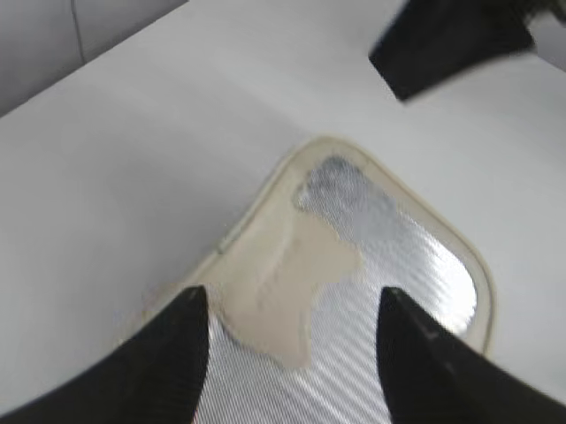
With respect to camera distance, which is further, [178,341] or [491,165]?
[491,165]

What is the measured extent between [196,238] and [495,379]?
258mm

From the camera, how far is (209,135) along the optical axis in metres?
0.35

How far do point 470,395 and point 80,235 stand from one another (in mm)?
281

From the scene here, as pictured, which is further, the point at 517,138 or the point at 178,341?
the point at 517,138

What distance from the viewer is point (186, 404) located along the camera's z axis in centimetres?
9.8

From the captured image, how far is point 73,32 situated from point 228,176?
19.0 centimetres

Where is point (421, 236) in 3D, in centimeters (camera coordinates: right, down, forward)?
(10.9, 2.9, 34.9)

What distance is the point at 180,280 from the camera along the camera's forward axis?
297mm

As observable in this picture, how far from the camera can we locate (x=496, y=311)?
33.5 centimetres

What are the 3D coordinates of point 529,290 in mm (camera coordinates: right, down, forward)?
(195, 73, 351)

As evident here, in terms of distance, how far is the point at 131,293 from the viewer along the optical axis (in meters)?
0.29

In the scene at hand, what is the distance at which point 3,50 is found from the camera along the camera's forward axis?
13.45 inches

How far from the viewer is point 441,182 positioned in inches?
15.05

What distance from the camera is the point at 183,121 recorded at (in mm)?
355

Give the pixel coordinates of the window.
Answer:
(388, 265)

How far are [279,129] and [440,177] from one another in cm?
14.9
